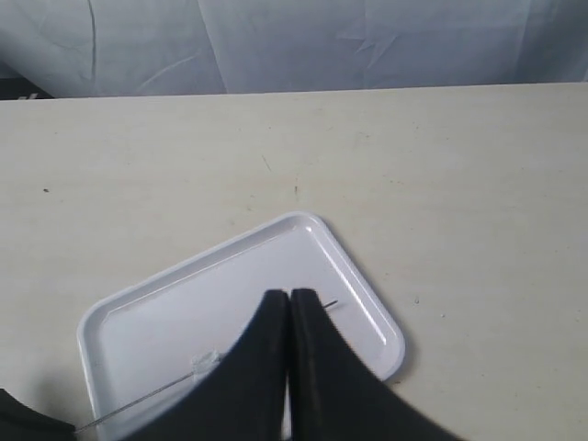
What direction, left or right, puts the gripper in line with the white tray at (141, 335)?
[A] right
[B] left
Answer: [B]
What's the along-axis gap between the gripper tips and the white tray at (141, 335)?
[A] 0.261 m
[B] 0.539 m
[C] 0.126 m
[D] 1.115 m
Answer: [A]
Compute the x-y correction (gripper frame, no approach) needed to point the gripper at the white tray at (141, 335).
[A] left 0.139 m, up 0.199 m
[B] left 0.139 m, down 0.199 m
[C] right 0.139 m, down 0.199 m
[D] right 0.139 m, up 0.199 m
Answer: [B]
